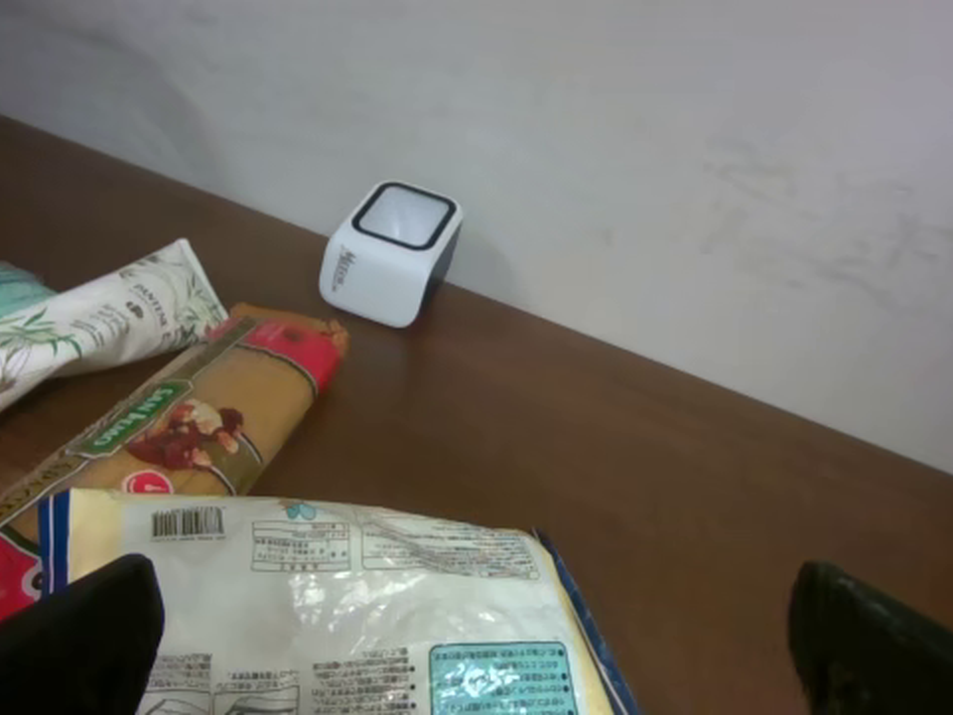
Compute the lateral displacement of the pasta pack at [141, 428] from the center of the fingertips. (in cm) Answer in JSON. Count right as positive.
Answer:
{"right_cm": -16.3}
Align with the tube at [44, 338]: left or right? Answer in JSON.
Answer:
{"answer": "left"}
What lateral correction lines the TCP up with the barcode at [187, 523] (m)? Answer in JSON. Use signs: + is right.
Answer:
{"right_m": -0.111}
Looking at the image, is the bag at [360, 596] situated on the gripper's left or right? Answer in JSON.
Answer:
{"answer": "left"}
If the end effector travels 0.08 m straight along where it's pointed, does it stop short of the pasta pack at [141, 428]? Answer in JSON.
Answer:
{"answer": true}
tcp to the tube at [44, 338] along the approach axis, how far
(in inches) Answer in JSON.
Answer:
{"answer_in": 9.6}
